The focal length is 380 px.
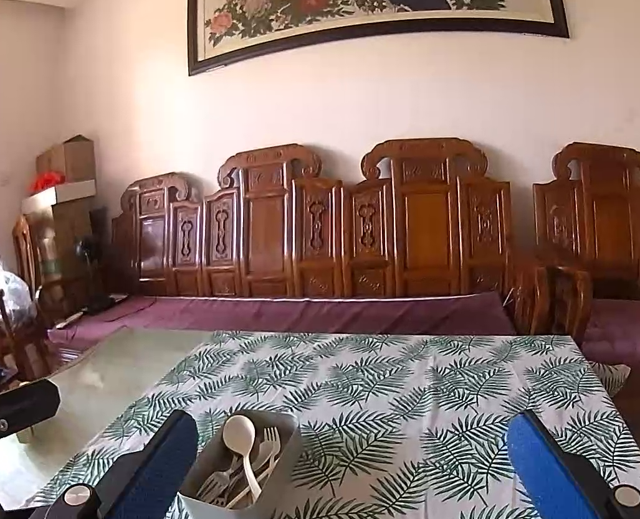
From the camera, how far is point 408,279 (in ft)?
5.021

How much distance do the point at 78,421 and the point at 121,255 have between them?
1.573 metres

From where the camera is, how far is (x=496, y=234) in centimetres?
141.9

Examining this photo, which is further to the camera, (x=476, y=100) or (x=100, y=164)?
(x=100, y=164)

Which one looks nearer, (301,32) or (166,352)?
(166,352)

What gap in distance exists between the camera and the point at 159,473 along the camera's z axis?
0.086 metres

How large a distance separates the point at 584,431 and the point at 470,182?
115.9 centimetres

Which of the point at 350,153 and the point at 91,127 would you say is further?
the point at 91,127

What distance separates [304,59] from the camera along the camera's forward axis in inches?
63.20

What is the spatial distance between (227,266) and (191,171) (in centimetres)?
56.0

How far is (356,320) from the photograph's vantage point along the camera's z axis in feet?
4.305

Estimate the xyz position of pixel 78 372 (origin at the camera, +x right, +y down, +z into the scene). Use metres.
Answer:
(-0.679, 0.286, 0.880)

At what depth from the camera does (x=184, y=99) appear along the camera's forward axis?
1.832 metres

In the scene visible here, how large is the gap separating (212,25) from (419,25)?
1029mm

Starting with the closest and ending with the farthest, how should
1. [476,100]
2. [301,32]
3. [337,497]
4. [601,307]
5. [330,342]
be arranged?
1. [337,497]
2. [330,342]
3. [601,307]
4. [476,100]
5. [301,32]

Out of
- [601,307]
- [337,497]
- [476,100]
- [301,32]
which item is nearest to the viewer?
[337,497]

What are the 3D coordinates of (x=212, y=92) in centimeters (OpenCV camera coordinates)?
(-55.4, -85.9, 177.5)

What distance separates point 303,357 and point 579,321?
28.79 inches

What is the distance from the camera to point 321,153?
167.9 cm

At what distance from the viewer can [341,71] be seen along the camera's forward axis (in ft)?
5.157

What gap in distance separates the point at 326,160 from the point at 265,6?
2.859ft

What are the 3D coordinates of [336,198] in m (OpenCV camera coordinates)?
(0.069, -0.264, 1.635)

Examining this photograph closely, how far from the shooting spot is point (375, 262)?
61.99 inches
